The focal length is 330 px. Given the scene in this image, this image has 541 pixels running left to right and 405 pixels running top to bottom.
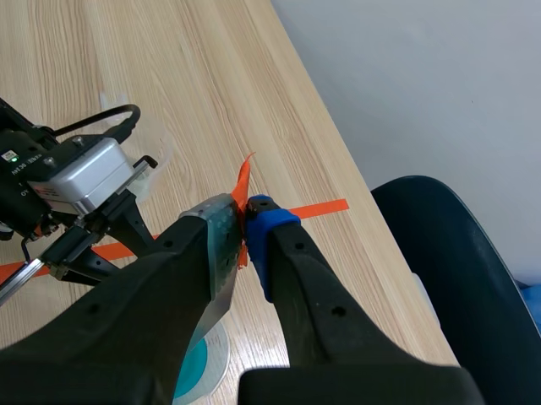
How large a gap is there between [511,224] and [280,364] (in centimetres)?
131.4

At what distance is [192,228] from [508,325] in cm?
59.5

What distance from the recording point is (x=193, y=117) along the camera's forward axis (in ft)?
1.72

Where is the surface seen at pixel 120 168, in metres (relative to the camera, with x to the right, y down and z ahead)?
(-0.108, -0.023, 0.230)

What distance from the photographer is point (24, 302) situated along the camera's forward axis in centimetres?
33.1

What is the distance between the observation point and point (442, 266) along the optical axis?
55.5cm

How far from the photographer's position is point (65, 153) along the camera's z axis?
21.2cm

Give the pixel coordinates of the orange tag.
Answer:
(242, 181)

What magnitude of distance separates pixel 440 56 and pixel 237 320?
0.84 m

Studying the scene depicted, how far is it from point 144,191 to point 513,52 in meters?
0.91

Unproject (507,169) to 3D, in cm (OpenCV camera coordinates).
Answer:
(77.6, -10.5, 109.3)

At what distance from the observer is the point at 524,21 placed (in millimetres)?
746

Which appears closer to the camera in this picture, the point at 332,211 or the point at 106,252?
the point at 106,252

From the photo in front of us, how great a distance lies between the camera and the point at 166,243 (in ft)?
0.29

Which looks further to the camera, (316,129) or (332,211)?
(316,129)

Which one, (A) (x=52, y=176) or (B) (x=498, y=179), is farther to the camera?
(B) (x=498, y=179)

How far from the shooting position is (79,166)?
206mm

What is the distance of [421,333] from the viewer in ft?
1.65
